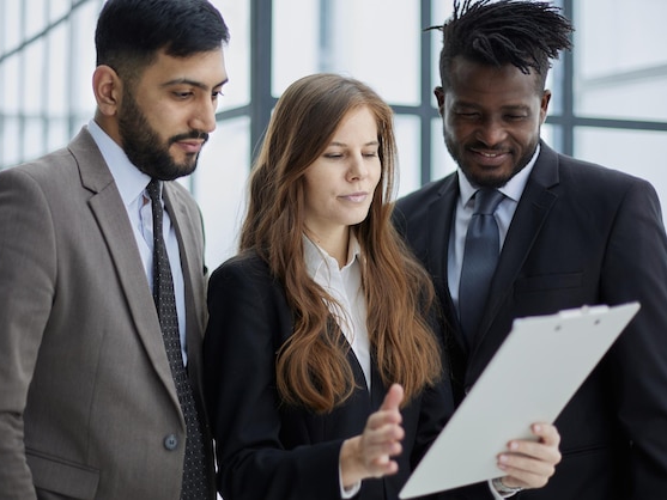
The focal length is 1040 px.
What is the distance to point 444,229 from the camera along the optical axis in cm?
262

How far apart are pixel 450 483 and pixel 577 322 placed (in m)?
0.37

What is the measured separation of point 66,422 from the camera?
1.95 m

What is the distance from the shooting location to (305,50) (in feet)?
14.2

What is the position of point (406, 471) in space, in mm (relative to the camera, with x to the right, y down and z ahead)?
(154, 469, 2201)

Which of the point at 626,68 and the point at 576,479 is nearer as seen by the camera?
the point at 576,479

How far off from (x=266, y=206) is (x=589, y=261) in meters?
0.75

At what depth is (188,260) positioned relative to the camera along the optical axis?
2281 millimetres

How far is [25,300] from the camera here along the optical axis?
1847mm

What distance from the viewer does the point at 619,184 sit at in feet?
8.01

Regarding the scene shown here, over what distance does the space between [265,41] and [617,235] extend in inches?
85.1

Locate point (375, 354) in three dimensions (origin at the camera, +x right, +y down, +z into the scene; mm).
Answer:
(89, 222, 2214)

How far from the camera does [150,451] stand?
2.01 meters

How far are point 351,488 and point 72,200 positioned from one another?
0.76 metres

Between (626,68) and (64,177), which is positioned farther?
(626,68)

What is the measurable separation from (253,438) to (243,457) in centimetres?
4

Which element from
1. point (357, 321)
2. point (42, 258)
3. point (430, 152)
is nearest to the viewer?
point (42, 258)

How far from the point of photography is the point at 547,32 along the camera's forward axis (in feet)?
8.40

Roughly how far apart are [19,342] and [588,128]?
374 cm

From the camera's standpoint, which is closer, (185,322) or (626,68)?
(185,322)

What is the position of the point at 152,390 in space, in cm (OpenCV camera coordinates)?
(-35, 27, 201)

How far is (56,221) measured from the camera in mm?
1934

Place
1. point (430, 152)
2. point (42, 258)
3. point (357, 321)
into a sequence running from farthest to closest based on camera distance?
point (430, 152), point (357, 321), point (42, 258)
